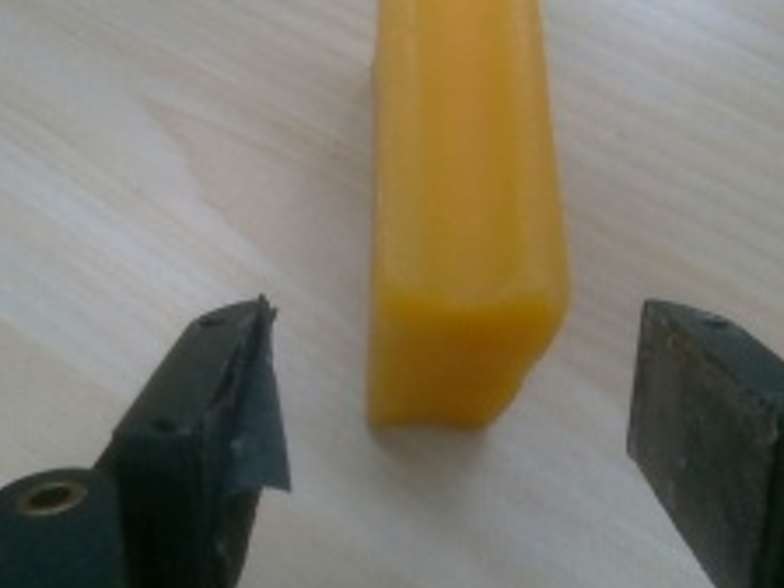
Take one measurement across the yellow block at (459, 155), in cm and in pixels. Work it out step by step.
Actual size ~ 2.8 cm
Edges: (377, 154), (555, 158)
Size in the image = sqrt((555 - 377)**2 + (158 - 154)**2) = 178 px
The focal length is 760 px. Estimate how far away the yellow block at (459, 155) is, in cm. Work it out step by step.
Distance from the camera = focal length * actual size / size in the image = 760 * 2.8 / 178 = 12.0 cm
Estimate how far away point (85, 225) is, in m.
0.192
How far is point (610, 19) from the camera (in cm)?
22.4
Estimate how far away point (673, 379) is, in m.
0.093
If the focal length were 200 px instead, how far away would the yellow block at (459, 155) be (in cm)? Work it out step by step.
Distance from the camera = focal length * actual size / size in the image = 200 * 2.8 / 178 = 3.1 cm
